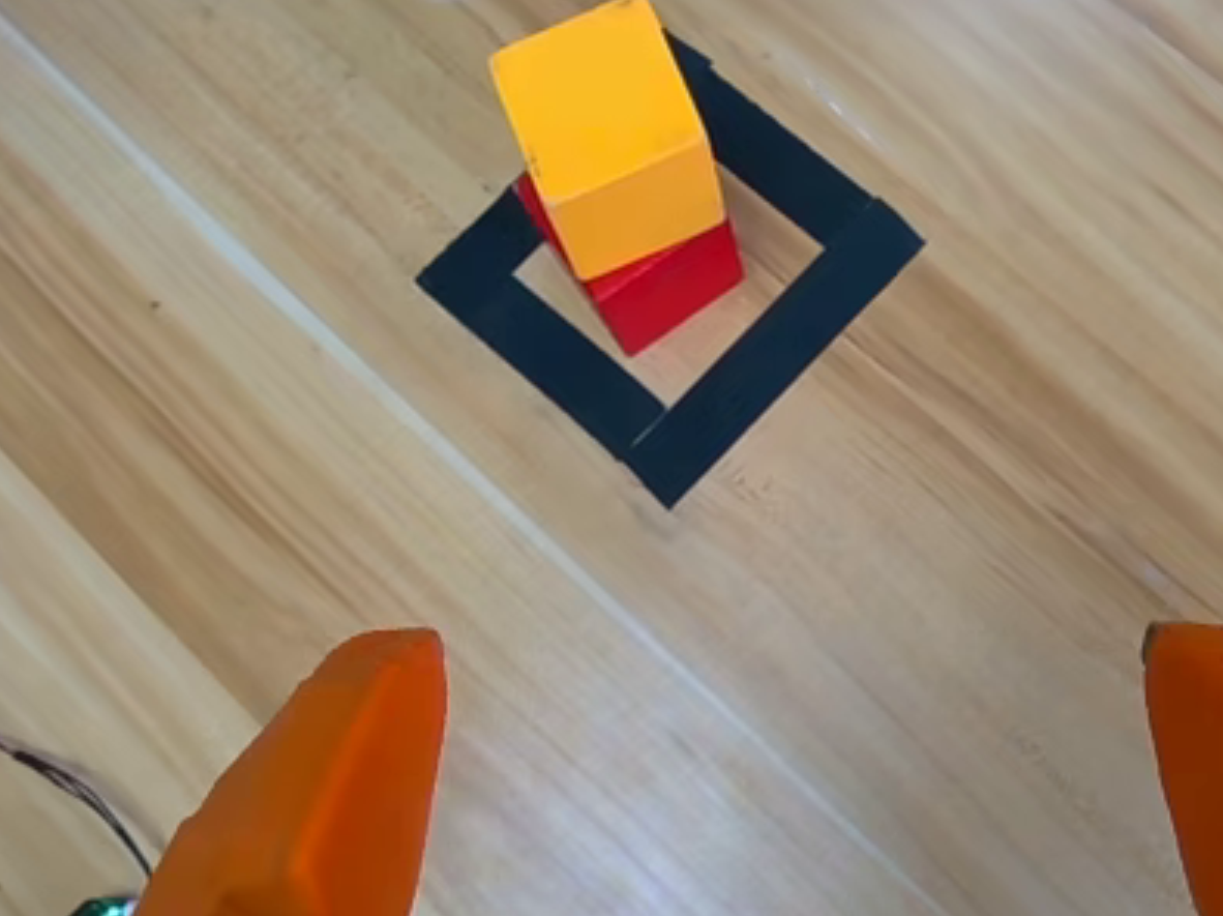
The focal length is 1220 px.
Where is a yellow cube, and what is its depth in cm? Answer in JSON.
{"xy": [594, 91], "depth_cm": 26.5}
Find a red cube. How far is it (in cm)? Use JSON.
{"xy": [647, 296], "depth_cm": 31.4}
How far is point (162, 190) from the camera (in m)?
0.36
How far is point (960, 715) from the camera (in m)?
0.32
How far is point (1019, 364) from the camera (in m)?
0.33
